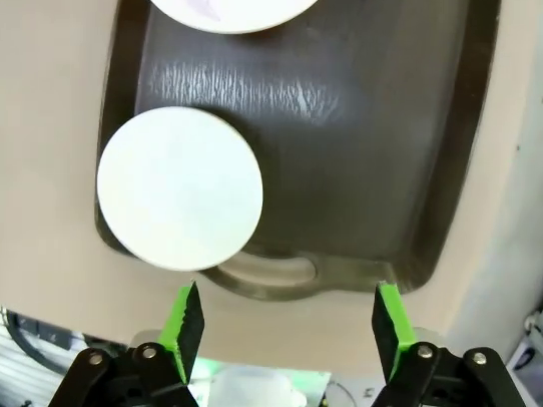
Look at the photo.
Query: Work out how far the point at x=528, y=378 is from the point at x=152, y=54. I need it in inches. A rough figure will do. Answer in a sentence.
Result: The point at x=528, y=378 and the point at x=152, y=54 are 103in apart.
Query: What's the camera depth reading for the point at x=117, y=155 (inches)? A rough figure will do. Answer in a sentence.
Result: The distance from the camera to the point at x=117, y=155 is 9in.
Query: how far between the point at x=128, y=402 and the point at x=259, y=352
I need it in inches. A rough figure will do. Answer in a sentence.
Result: The segment joining the point at x=128, y=402 and the point at x=259, y=352 has a length of 11in.
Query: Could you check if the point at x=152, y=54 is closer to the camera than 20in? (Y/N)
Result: Y
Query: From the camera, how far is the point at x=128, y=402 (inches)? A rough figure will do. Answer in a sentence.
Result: By my estimate, the point at x=128, y=402 is 4in from the camera.
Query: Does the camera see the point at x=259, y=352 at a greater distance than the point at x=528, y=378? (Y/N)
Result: N
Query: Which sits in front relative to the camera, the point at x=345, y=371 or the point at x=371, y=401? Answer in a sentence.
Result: Checking the point at x=345, y=371 against the point at x=371, y=401, the one with less depth is the point at x=345, y=371.
